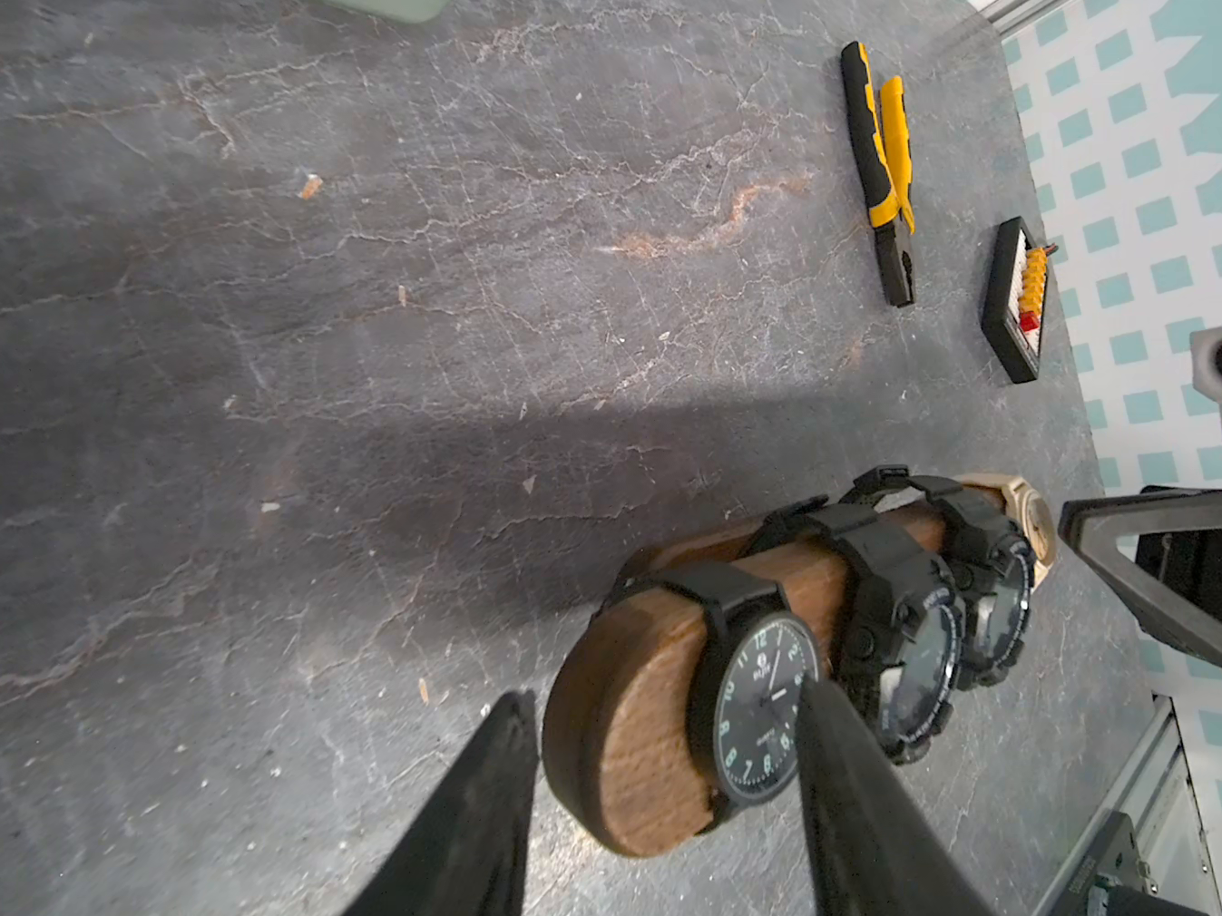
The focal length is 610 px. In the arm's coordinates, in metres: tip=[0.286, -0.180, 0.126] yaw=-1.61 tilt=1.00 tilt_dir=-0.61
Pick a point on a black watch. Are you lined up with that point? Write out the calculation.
Black watch: at (902, 631)
Spot straight below the gripper: (551, 696)
Offset right in the image ≈ 0.093 m
Offset up in the image ≈ 0.009 m
Image right, in the arm's axes = (cos(yaw), sin(yaw)) = (cos(-1.61), sin(-1.61)) = (-0.039, -0.999)
Image up, in the arm's axes = (-sin(yaw), cos(yaw)) = (0.999, -0.039)
Move = offset right · image right + offset up · image up = 0.093 · (-0.039, -0.999) + 0.009 · (0.999, -0.039) = (0.005, -0.093) m
Target = tip + move = (0.286, -0.180) + (0.005, -0.093) = (0.291, -0.273) m
Length of the move = √(0.005² + (-0.093)²) = 0.093 m
Lined up (within 0.02 m)? 0.093 ≥ 0.02, so no
